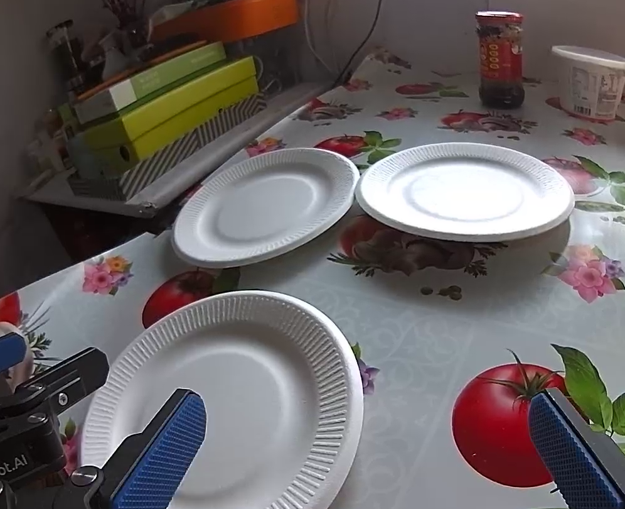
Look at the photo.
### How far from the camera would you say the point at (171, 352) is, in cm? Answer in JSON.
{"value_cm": 24.0}

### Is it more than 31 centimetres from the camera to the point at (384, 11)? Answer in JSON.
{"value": true}

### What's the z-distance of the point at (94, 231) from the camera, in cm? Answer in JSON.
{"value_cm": 92.5}

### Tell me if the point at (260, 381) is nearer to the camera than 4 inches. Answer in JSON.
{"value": false}

